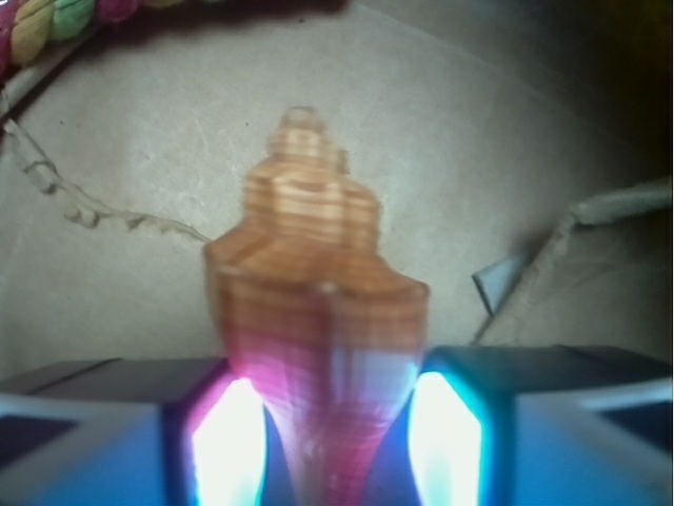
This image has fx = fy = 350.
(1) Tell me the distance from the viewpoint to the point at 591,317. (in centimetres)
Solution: 6.6cm
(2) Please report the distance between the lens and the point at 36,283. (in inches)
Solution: 2.4in
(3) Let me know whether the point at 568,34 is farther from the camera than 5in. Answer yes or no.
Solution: no
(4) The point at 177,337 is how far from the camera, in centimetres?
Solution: 6.3cm
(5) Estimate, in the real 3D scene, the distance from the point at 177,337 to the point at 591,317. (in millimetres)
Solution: 80mm
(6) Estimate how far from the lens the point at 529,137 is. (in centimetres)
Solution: 7.0cm
